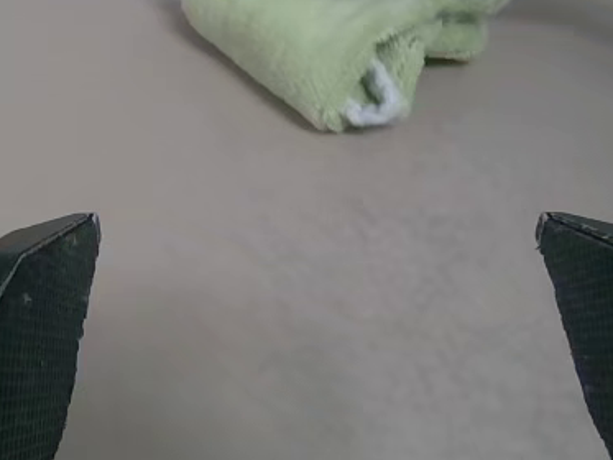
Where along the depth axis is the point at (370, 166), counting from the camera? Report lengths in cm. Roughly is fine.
26 centimeters
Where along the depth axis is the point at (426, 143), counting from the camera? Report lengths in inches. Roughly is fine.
11 inches
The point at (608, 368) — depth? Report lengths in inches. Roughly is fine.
3 inches
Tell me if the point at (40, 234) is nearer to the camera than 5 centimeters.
No
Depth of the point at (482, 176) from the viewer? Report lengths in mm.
274 millimeters
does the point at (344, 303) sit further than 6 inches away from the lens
Yes
